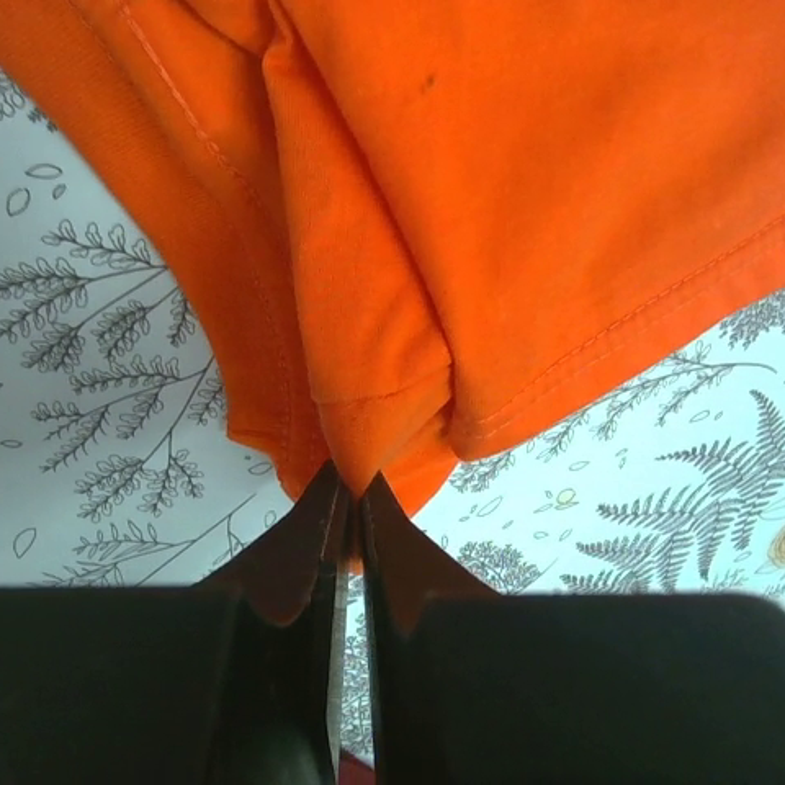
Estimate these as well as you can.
Distance from the fingertips to the orange cloth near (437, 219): 6 cm.
